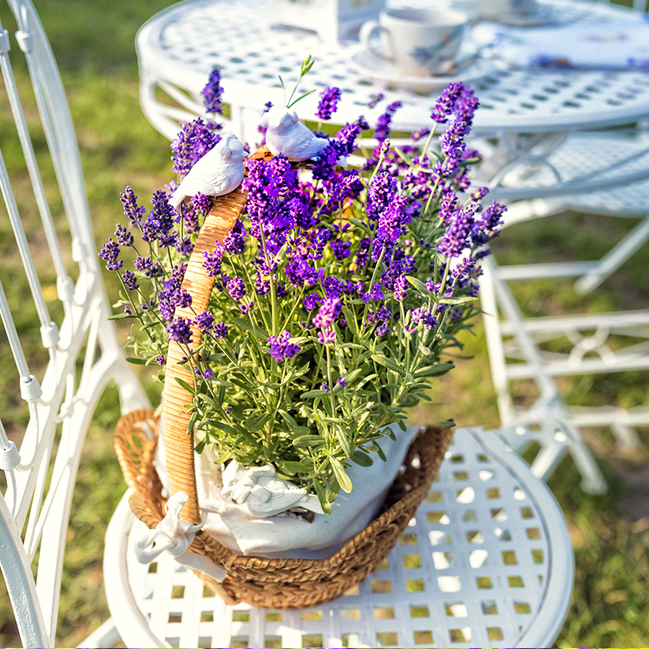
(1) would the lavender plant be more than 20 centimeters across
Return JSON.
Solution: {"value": true}
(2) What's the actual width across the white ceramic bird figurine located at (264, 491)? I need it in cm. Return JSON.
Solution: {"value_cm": 4.3}
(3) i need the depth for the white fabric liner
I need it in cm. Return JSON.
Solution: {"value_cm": 81.7}
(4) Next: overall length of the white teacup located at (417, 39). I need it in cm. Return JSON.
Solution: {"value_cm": 10.8}
